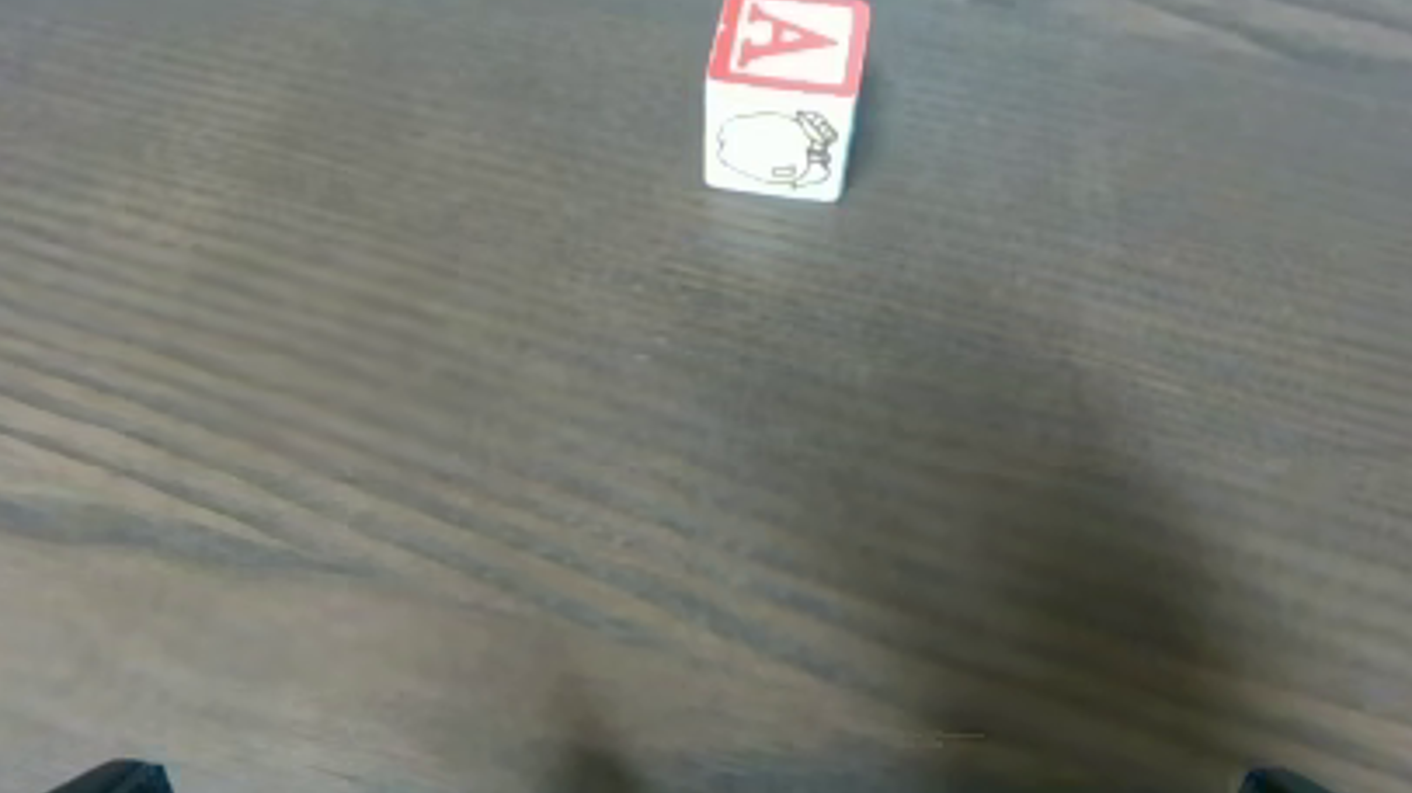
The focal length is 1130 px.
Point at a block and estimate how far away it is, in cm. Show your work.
Pixel: (787, 64)
Endpoints: (706, 81), (857, 103)
Apparent size = √((857 − 706)² + (103 − 81)²) = 153 px
Actual size ≈ 3.0 cm
Distance from the camera = focal length × actual size / apparent size = 1130 × 3.0 / 153 = 22.2 cm
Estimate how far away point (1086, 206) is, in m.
0.244
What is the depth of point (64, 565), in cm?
20.4
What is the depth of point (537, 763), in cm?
18.6
